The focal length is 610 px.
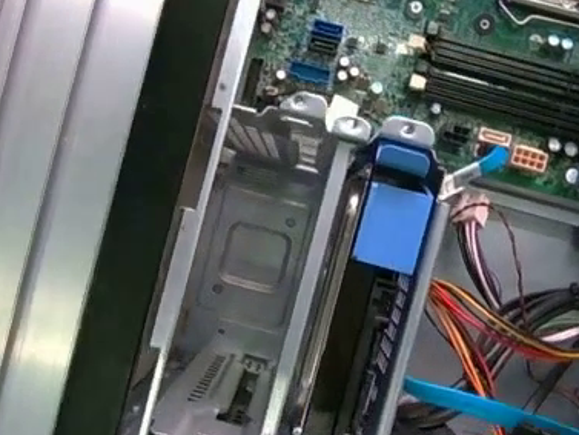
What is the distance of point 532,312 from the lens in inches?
11.73

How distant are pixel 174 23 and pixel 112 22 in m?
0.201

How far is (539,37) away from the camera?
1.117 feet

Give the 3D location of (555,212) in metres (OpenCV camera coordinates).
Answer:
(0.153, -0.003, 0.348)

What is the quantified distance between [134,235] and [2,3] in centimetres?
25.7

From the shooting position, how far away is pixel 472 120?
339 mm

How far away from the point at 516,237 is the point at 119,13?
0.268 meters

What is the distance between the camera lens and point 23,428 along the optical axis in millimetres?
362

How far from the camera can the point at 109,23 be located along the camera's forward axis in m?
0.364

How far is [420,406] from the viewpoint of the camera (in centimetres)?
28.2

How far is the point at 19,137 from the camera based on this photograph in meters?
0.364

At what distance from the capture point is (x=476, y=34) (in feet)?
1.119

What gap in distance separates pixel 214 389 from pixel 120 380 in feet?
0.294

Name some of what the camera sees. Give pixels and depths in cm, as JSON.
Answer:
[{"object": "drive cage", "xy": [246, 262], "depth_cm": 35.7}]

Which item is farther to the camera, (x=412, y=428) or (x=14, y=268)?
(x=14, y=268)

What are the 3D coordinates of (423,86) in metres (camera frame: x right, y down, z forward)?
(0.070, -0.068, 0.321)

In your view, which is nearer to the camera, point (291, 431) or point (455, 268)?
point (291, 431)

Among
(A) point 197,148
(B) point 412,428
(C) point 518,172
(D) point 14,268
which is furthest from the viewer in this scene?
(D) point 14,268
